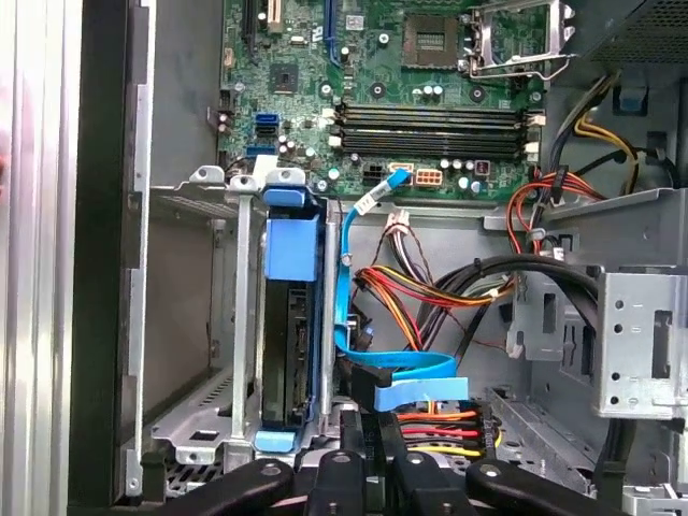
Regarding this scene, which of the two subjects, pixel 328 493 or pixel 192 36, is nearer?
pixel 328 493

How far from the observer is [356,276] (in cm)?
31.5

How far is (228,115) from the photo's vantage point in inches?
12.53

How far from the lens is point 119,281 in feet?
0.56

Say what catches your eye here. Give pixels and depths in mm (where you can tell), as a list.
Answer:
- disk [282,356]: 187 mm
- blue flat cable [414,371]

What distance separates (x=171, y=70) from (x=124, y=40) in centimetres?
7.7

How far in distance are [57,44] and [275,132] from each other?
6.39 inches

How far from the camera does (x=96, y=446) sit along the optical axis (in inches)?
6.68

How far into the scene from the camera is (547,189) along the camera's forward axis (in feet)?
1.00

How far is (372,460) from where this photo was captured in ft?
0.41

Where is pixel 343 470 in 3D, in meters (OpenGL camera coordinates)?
(0.000, -0.050, -0.102)

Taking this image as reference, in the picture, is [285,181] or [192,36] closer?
[285,181]

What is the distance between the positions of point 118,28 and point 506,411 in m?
0.30

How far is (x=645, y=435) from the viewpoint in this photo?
19.1cm

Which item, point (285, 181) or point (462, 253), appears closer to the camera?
point (285, 181)

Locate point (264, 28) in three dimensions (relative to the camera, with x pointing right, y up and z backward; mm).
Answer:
(-60, 178, -320)

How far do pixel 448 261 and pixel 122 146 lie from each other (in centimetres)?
24.0

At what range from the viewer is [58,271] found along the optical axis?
0.17m
